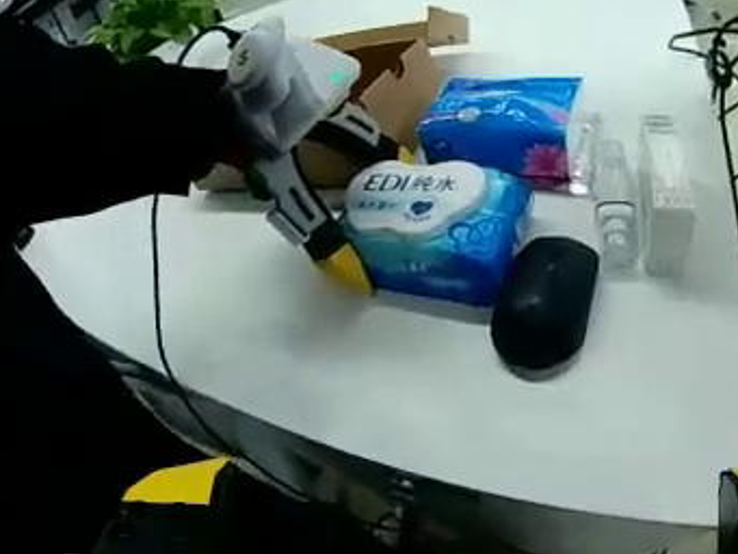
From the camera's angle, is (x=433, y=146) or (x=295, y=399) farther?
(x=433, y=146)

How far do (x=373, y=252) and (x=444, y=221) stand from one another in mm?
59

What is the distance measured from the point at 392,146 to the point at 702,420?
30.7 cm

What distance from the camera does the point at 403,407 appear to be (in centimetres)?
28.7

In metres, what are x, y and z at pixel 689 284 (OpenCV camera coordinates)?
(0.217, 0.006, 0.257)

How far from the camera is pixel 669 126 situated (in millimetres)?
270

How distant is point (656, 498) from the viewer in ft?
0.621

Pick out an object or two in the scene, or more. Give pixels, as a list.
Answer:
- cardboard shoe box (388, 66)

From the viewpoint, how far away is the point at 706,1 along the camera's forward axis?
206.9cm

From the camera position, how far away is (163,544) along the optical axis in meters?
0.077

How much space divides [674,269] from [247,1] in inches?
249.36

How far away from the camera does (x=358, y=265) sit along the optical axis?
335 mm

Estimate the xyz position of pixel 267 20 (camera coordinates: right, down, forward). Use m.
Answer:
(-0.068, -0.151, 0.239)

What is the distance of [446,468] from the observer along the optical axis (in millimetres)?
251

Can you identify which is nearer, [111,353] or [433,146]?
[433,146]

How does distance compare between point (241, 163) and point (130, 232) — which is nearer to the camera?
point (241, 163)

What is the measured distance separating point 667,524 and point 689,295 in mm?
156

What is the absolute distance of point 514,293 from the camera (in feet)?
0.892
